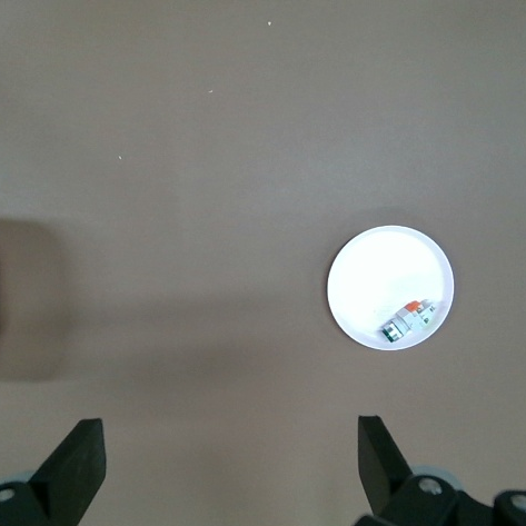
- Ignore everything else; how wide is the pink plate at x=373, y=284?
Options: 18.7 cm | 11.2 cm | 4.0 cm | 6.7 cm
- 18.7 cm
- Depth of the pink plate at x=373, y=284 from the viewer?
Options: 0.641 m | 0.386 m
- 0.641 m
